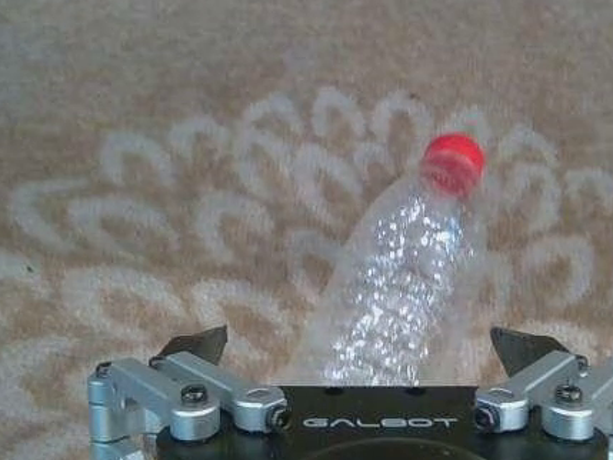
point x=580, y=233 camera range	31.4 cm.
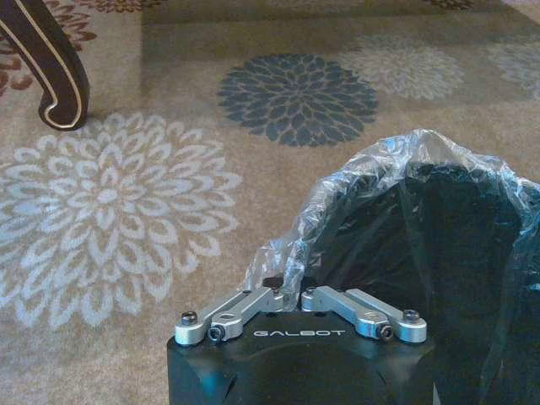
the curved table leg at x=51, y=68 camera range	56.3 cm.
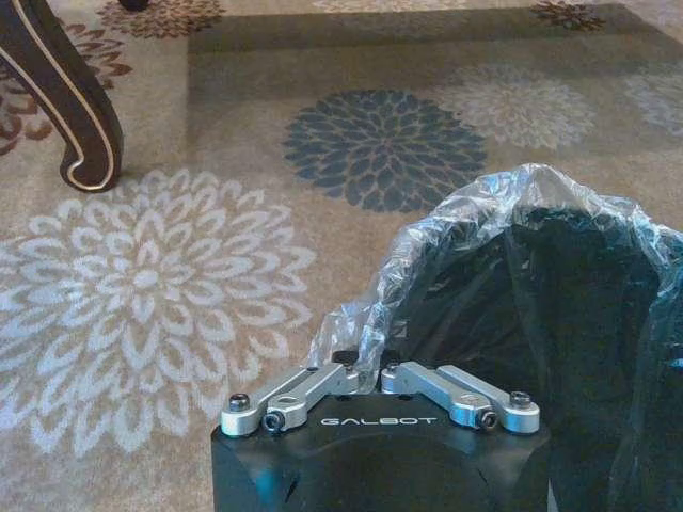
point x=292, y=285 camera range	57.4 cm.
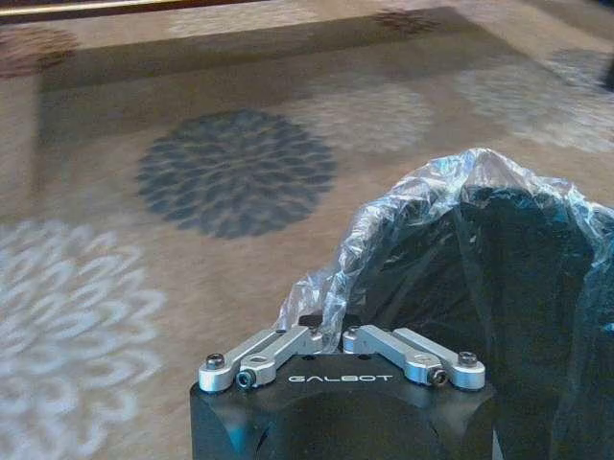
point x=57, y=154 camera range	72.2 cm.
